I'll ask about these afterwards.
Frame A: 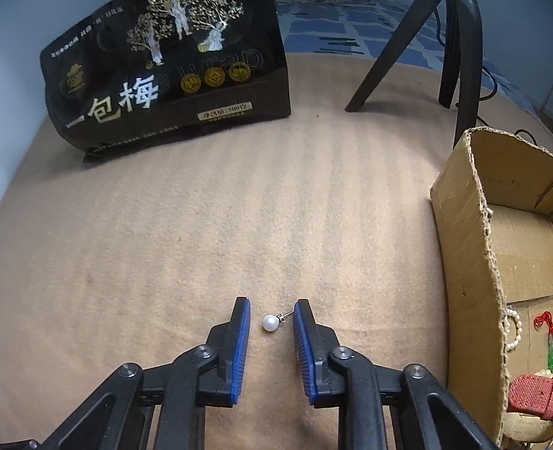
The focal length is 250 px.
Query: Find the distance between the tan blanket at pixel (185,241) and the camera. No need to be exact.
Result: 16 cm
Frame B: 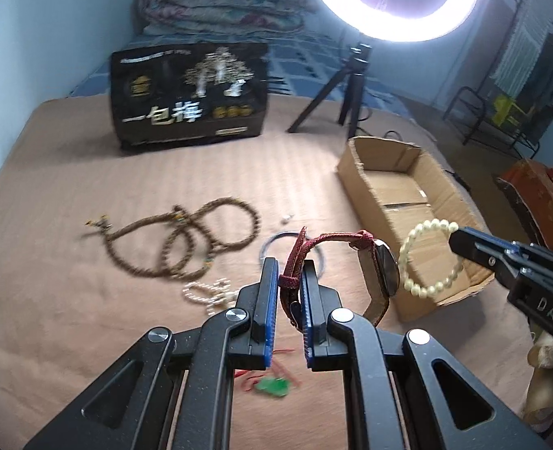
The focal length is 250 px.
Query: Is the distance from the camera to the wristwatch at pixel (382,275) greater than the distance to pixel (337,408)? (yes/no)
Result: no
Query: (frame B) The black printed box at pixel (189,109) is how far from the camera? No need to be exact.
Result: 31 cm
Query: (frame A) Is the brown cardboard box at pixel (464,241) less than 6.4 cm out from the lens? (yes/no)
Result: no
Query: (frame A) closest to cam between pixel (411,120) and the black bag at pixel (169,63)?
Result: the black bag at pixel (169,63)
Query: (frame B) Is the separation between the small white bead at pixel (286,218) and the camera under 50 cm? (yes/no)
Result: yes
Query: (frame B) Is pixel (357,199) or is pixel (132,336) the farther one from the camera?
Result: pixel (357,199)
